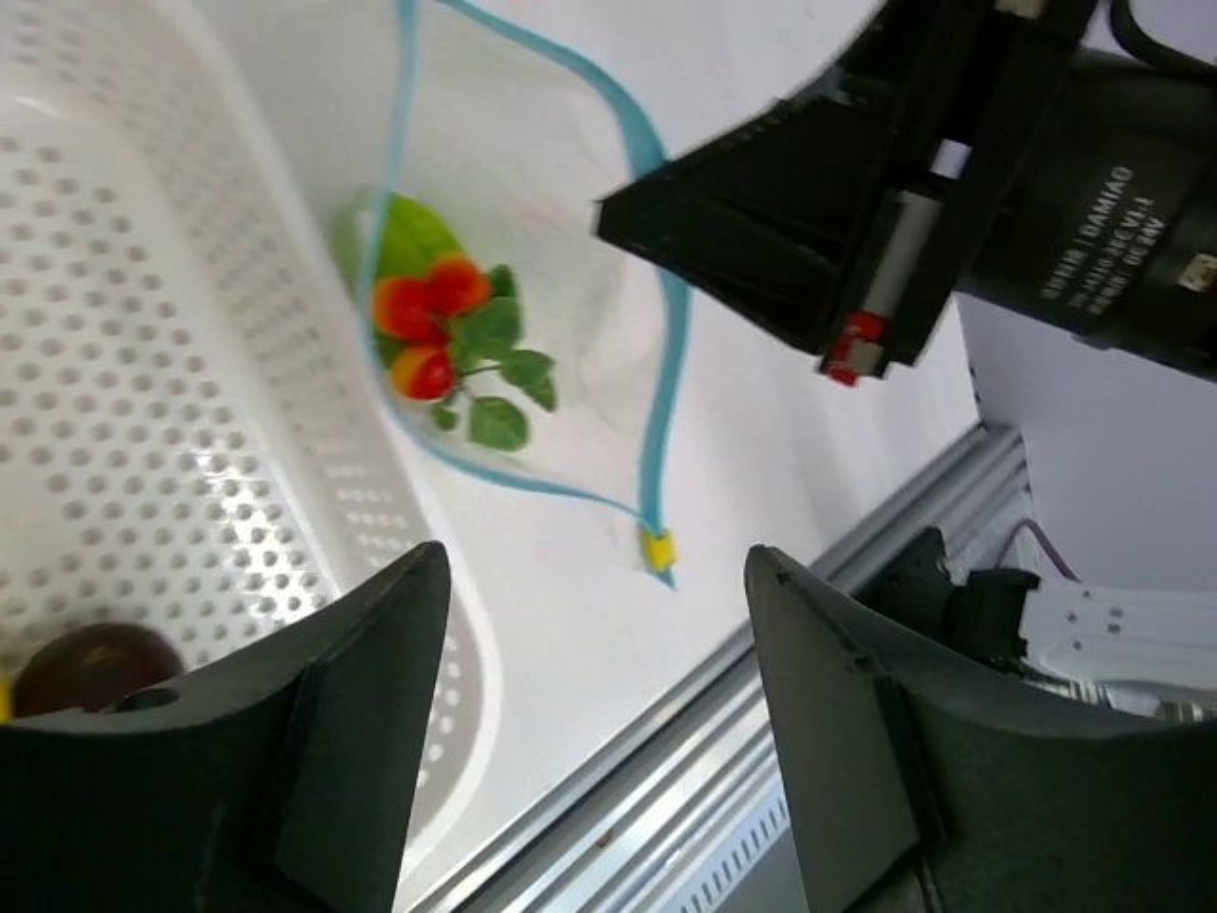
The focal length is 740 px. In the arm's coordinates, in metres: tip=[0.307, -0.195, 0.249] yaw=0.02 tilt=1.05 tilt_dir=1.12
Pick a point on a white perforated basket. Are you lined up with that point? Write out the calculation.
White perforated basket: pixel (204, 484)
Going straight down, the gripper lands at: (278, 510)
Offset right in the picture ≈ -0.030 m
Offset up in the picture ≈ 0.012 m
Picture right, in the arm's axes = (cos(yaw), sin(yaw)) = (cos(0.02), sin(0.02)) = (1.000, 0.020)
Picture up, in the arm's axes = (-sin(yaw), cos(yaw)) = (-0.020, 1.000)
Move = offset right × picture right + offset up × picture up = -0.030 × (1.000, 0.020) + 0.012 × (-0.020, 1.000) = (-0.030, 0.011) m
New position = tip + move = (0.307, -0.195) + (-0.030, 0.011) = (0.277, -0.184) m
Distance to move = √((-0.030)² + 0.011²) = 0.032 m
Lined up (within 0.02 m)? 0.032 ≥ 0.02, so no
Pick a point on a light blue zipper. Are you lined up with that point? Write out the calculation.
Light blue zipper: pixel (643, 147)
Going straight down, the gripper lands at: (278, 510)
Offset right in the picture ≈ 0.046 m
Offset up in the picture ≈ 0.111 m
Picture right, in the arm's axes = (cos(yaw), sin(yaw)) = (cos(0.02), sin(0.02)) = (1.000, 0.020)
Picture up, in the arm's axes = (-sin(yaw), cos(yaw)) = (-0.020, 1.000)
Move = offset right × picture right + offset up × picture up = 0.046 × (1.000, 0.020) + 0.111 × (-0.020, 1.000) = (0.044, 0.112) m
New position = tip + move = (0.307, -0.195) + (0.044, 0.112) = (0.351, -0.083) m
Distance to move = √(0.044² + 0.112²) = 0.120 m
Lined up (within 0.02 m)? 0.120 ≥ 0.02, so no
